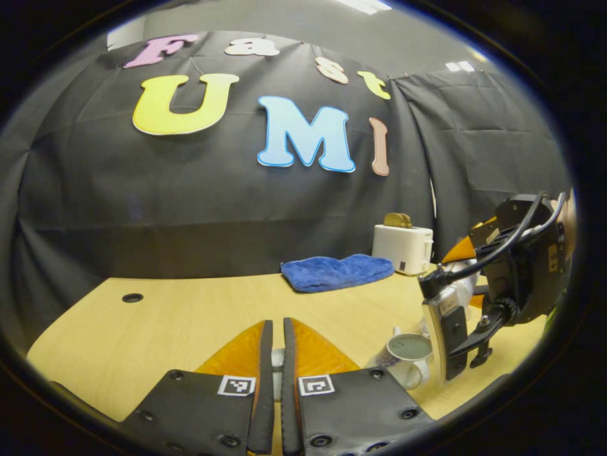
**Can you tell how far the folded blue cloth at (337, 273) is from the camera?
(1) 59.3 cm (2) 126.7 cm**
1

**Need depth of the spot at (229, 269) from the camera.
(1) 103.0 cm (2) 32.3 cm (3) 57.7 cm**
3

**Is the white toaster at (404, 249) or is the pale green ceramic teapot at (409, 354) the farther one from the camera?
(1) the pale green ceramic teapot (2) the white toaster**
2

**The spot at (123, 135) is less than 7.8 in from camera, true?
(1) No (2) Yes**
1

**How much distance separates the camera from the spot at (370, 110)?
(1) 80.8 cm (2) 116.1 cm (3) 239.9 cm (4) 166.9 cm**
1

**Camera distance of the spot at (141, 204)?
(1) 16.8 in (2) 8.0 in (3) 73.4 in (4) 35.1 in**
1

